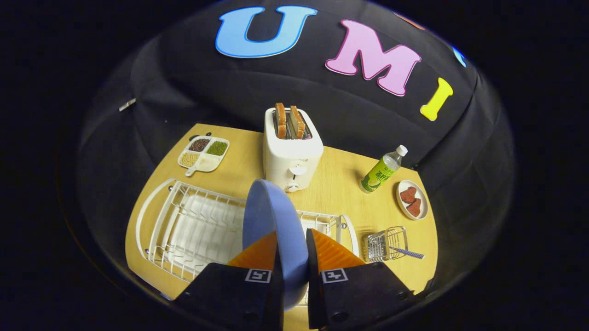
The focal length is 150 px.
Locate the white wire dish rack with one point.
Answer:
[184, 225]

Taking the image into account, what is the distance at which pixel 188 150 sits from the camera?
383mm

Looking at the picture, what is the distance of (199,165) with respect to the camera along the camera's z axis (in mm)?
369

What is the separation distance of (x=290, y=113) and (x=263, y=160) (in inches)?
6.55

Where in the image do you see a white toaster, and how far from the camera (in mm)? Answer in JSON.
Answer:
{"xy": [292, 147], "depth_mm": 295}

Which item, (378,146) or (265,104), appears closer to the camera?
(265,104)

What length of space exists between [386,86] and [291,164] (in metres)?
0.502

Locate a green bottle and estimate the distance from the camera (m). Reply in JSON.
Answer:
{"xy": [382, 170], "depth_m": 0.383}

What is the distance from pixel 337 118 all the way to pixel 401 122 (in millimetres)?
315

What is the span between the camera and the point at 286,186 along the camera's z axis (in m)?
0.373

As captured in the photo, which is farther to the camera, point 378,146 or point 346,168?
point 378,146

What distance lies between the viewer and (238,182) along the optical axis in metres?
0.380

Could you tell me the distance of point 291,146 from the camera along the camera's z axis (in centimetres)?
29.6

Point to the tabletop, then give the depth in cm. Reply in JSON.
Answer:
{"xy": [340, 184], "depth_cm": 46.5}

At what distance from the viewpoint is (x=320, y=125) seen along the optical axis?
1.890 ft

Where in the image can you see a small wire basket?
(386, 243)

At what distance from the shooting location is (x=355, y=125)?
57.1 cm

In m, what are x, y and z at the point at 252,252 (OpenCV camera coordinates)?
(-0.033, 0.066, 0.090)

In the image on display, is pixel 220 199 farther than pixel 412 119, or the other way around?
pixel 412 119

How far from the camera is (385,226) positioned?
0.386 meters

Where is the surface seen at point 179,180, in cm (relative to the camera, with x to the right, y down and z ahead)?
(-33.9, 2.9, 33.0)

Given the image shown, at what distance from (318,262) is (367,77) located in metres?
0.589

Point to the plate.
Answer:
[271,216]
